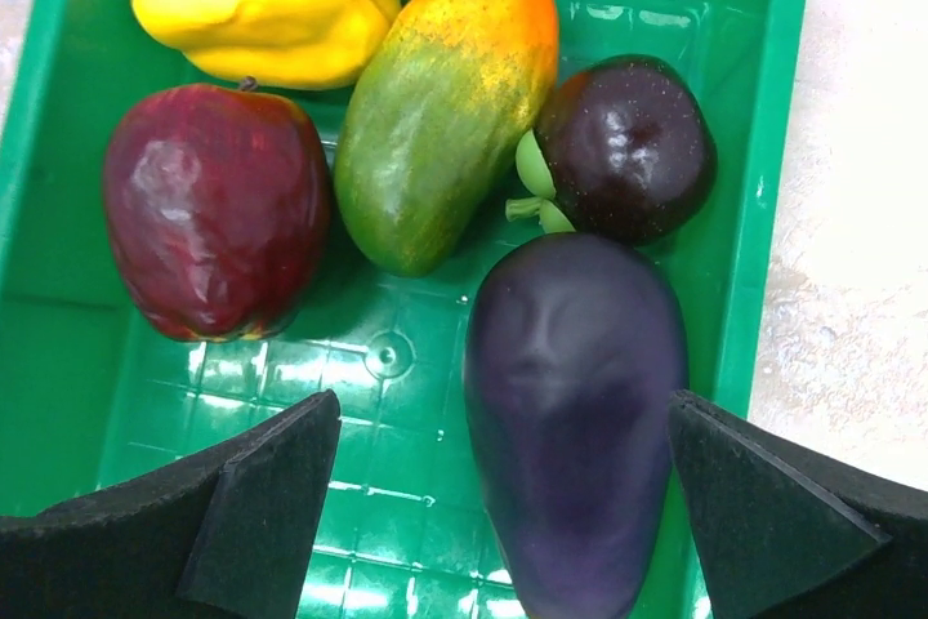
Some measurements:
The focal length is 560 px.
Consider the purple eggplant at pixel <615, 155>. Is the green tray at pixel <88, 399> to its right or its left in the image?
left
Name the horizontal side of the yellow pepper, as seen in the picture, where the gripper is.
right
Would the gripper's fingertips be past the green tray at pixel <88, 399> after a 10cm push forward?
yes
